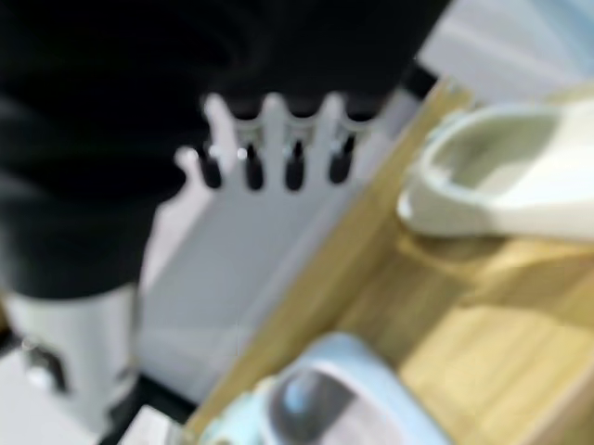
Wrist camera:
Tell me the distance from the viewpoint to point (109, 305). Answer in millimetres. Leave out the unit. -> 109
Which is nearest the camera out of point (499, 301) and point (571, 337)? -> point (571, 337)
what is distance of point (535, 294) to the camera
Answer in millimetres. Leave out the unit. -> 186
Give the 3D distance separating point (109, 305) and point (571, 337). Answer in millimetres. Leave out the unit. -> 228
Measure point (436, 339) to point (535, 294), straight line. Answer in millimetres. Leave out the unit. -> 71
How much more distant than point (274, 83) is point (436, 339)? Answer in millimetres. Leave out the unit. -> 149
